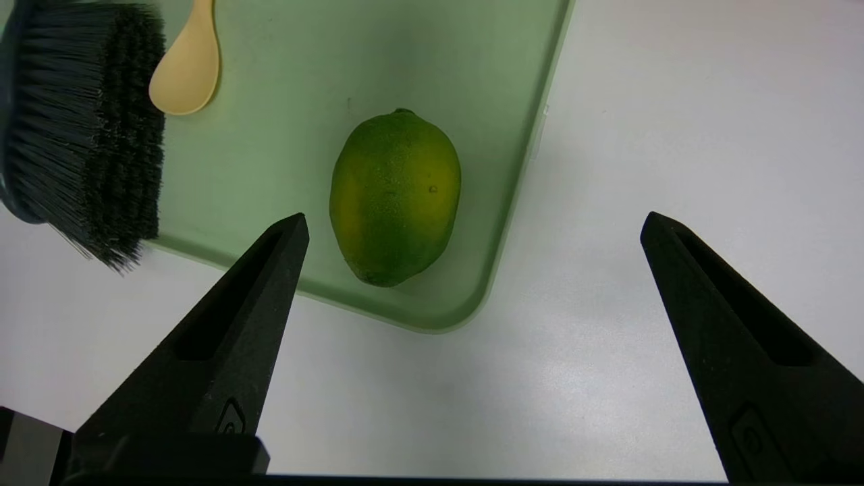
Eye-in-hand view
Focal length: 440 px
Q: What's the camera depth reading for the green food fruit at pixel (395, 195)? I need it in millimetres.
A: 187
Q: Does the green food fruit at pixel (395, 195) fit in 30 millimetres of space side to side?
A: No.
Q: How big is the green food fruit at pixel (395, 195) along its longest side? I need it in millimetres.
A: 83
